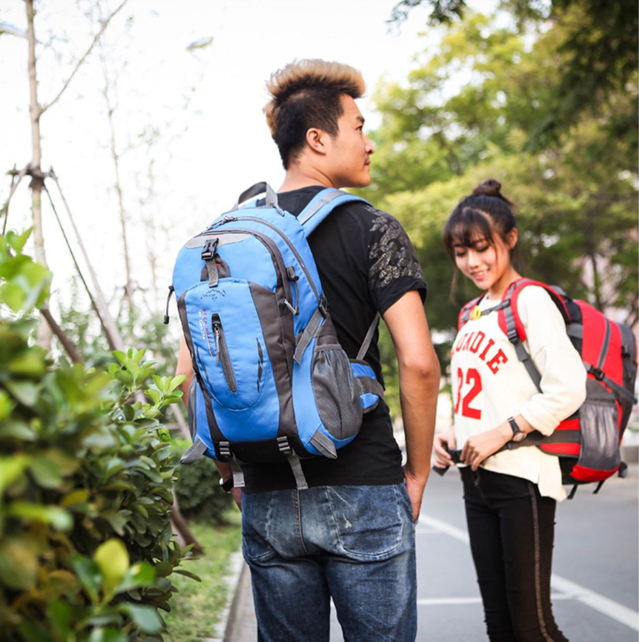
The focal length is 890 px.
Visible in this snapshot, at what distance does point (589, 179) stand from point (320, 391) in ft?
50.9

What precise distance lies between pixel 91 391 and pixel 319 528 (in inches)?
42.9

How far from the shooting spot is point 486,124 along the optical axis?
78.9 ft

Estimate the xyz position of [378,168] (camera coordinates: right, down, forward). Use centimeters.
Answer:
(165, -425, 2477)

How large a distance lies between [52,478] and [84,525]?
241 millimetres

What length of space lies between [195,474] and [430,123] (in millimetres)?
17694

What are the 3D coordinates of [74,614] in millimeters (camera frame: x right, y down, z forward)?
(-327, 392, 1188)

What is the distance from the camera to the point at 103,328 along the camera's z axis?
20.0 ft

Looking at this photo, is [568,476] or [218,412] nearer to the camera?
[218,412]

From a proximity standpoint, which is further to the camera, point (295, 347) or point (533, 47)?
point (533, 47)

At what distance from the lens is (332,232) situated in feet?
7.54

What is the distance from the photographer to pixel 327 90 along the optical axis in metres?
2.50

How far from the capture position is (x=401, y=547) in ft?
7.07

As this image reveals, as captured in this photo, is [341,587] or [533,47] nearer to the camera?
[341,587]

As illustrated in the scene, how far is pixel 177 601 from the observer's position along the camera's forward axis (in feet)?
16.7

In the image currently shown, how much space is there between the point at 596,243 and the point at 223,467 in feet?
58.3

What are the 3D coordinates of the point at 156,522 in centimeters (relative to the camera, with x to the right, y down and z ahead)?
(-33, 41, 180)

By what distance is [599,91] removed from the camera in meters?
11.2

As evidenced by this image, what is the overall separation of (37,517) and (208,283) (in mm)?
1108

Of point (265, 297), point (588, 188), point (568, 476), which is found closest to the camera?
point (265, 297)

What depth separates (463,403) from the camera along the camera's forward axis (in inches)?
133

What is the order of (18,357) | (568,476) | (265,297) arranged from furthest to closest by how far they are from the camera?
(568,476), (265,297), (18,357)

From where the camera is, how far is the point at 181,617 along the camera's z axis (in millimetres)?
4883
